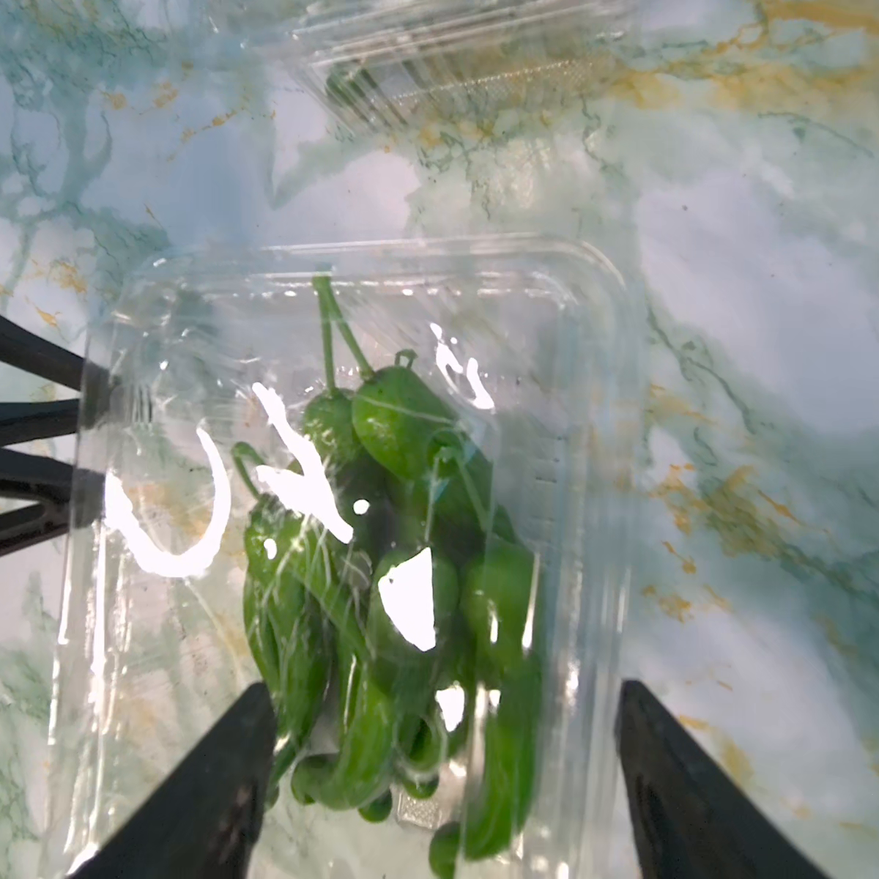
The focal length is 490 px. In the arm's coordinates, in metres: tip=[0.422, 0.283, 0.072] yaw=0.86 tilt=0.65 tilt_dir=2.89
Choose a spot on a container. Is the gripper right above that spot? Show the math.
Container: at (509, 324)
Going straight down, the gripper lands at: (495, 627)
Offset right in the picture: about 0.005 m
Offset up in the picture: about 0.088 m
Picture right, in the arm's axes = (cos(yaw), sin(yaw)) = (cos(0.86), sin(0.86)) = (0.652, 0.758)
Picture up, in the arm's axes = (-sin(yaw), cos(yaw)) = (-0.758, 0.652)
Move = offset right * picture right + offset up * picture up = 0.005 * (0.652, 0.758) + 0.088 * (-0.758, 0.652) = (-0.063, 0.061) m
Goal = tip + move = (0.422, 0.283) + (-0.063, 0.061) = (0.359, 0.344) m
Length of the move = sqrt((-0.063)^2 + 0.061^2) = 0.088 m
Lined up (within 0.02 m)? 0.088 >= 0.02, so no
